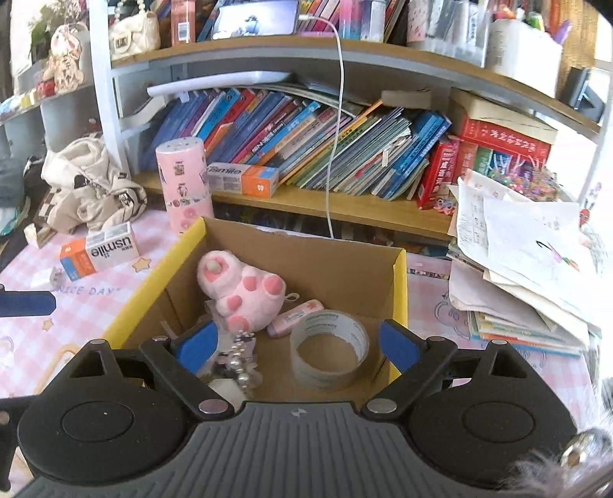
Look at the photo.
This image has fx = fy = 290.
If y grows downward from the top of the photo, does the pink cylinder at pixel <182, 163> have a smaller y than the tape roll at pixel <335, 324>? yes
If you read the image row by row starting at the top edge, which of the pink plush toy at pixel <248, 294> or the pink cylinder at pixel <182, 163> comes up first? the pink cylinder
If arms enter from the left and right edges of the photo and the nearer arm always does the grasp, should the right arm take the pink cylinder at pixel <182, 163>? no
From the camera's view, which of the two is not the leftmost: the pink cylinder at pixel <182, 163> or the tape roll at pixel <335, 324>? the tape roll
